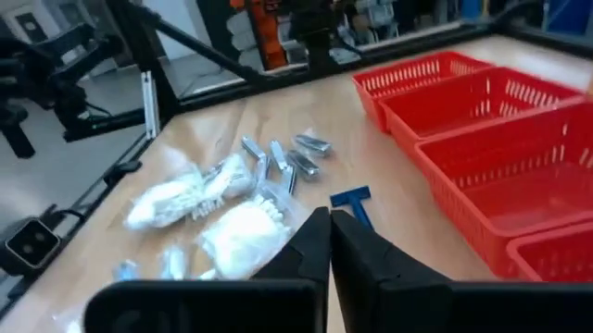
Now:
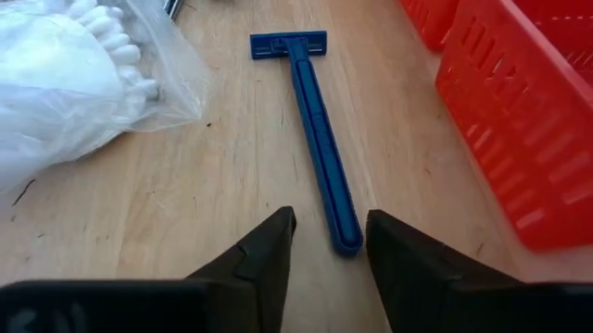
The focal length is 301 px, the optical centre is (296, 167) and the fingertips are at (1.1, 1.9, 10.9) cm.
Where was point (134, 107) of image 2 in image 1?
[283, 240]
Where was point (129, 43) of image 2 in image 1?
[278, 213]
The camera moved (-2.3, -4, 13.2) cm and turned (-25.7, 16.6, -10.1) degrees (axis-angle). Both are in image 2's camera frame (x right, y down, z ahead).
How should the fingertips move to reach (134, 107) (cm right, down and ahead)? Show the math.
Same point in image 1: (283, 240)
Lens distortion: small
Without the rotation = (283, 240) rotated by (25.7, -16.6, 10.1) degrees = (190, 91)
Disparity in x = 190 - 134 = 56 px
Pixels from centre = 190 - 296 = -106 px
Depth = (focal length * move right - pixels from centre * move ahead) / disparity = (301 * (-2.3) - (-106) * 13.2) / 56 = (-692.3 - (-1399.2)) / 56 = 706.9 / 56 = 12.6 cm
Right of the camera = (x - centre x) * depth / focal length = (134 - 296) * 12.6 / 301 = -6.8 cm
Down from the camera = (y - centre y) * depth / focal length = (107 - 167) * 12.6 / 301 = -2.5 cm
From the fingertips = (right, down, depth) - fingertips = (-6.8, -2.5, 12.6) - (1.1, 1.9, 10.9) = (-7.9, -4.4, 1.7) cm
Would the fingertips close on that exact spot? no
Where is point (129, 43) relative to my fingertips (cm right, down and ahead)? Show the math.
Same point in image 1: (278, 213)
Lens distortion: small
Without the rotation = (278, 213) rotated by (25.7, -16.6, 10.1) degrees = (187, 60)
Disparity in x = 187 - 129 = 58 px
Pixels from centre = 187 - 296 = -109 px
Depth = (focal length * move right - pixels from centre * move ahead) / disparity = (301 * (-2.3) - (-109) * 13.2) / 58 = (-692.3 - (-1438.8)) / 58 = 746.5 / 58 = 12.9 cm
Right of the camera ~ -7.3 cm
Down from the camera ~ -5.4 cm
From the fingertips = (right, down, depth) - fingertips = (-7.3, -5.4, 12.9) - (1.1, 1.9, 10.9) = (-8.4, -7.3, 2.0) cm
Would the fingertips close on that exact spot? no
